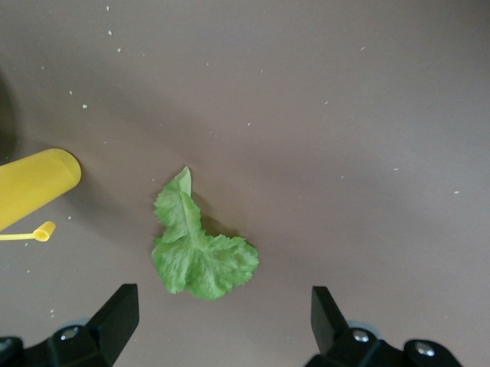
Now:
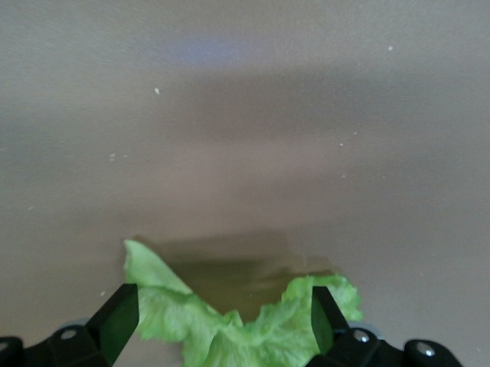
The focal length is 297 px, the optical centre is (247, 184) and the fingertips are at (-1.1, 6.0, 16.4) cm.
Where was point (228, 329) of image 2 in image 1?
[194, 236]
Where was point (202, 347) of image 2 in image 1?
[175, 236]
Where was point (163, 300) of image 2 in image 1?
[176, 203]
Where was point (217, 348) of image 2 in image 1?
[178, 242]
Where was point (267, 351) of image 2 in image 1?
[199, 260]
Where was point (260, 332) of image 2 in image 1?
[209, 245]
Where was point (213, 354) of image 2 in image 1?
[174, 243]
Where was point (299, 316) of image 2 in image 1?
[226, 256]
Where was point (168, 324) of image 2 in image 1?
[169, 214]
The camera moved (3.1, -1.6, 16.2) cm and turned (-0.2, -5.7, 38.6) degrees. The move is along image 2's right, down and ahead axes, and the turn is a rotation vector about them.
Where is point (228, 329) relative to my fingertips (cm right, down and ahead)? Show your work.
In image 1: (194, 236)
Lens distortion: small
Corrected for the turn = (194, 236) rotated by (0.2, 5.7, -38.6) degrees = (265, 247)
Parallax in y = 247 - 329 = -82 px
Pixels from centre = 247 - 184 = 63 px
Depth = (focal length · move down - pixels from centre · move ahead) / parallax = (297 · (-1.6) - 63 · 16.2) / (-82) = (-475.2 - 1020.6) / (-82) = -1495.8 / (-82) = 18.2 cm
Right of the camera = (x - centre x) · depth / focal length = (228 - 247) · 18.2 / 297 = -1.2 cm
Down from the camera = (y - centre y) · depth / focal length = (329 - 184) · 18.2 / 297 = 8.9 cm
Offset = (right, down, depth) - fingertips = (-1.2, 8.9, 18.2) - (-1.1, 6.0, 16.4) = (-0.1, 2.9, 1.8) cm
Between the fingers? no
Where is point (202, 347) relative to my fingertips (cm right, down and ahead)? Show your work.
In image 1: (175, 236)
Lens distortion: small
Corrected for the turn = (175, 236) rotated by (0.2, 5.7, -38.6) degrees = (250, 258)
Parallax in y = 258 - 347 = -89 px
Pixels from centre = 258 - 184 = 74 px
Depth = (focal length · move down - pixels from centre · move ahead) / parallax = (297 · (-1.6) - 74 · 16.2) / (-89) = (-475.2 - 1198.8) / (-89) = -1674 / (-89) = 18.8 cm
Right of the camera = (x - centre x) · depth / focal length = (202 - 247) · 18.8 / 297 = -2.8 cm
Down from the camera = (y - centre y) · depth / focal length = (347 - 184) · 18.8 / 297 = 10.3 cm
Offset = (right, down, depth) - fingertips = (-2.8, 10.3, 18.8) - (-1.1, 6.0, 16.4) = (-1.7, 4.3, 2.4) cm
Between the fingers? no
